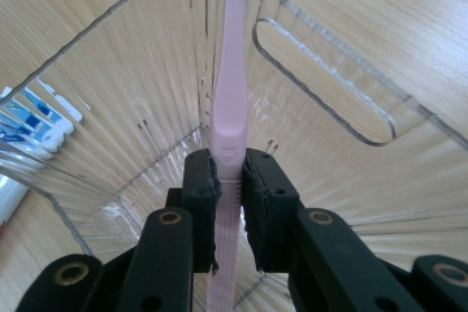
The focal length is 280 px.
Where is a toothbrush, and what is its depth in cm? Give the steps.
Pixel: (230, 111)
Edge pixels: (210, 154), (244, 156)
Apparent size = √((244 - 210)² + (156 - 154)²) = 34 px
True size ≈ 1.2 cm
Depth = focal length · true size / apparent size = 280 · 1.2 / 34 = 9.9 cm
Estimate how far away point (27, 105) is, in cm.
8.4
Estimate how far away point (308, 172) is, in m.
0.180
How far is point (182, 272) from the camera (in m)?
0.054
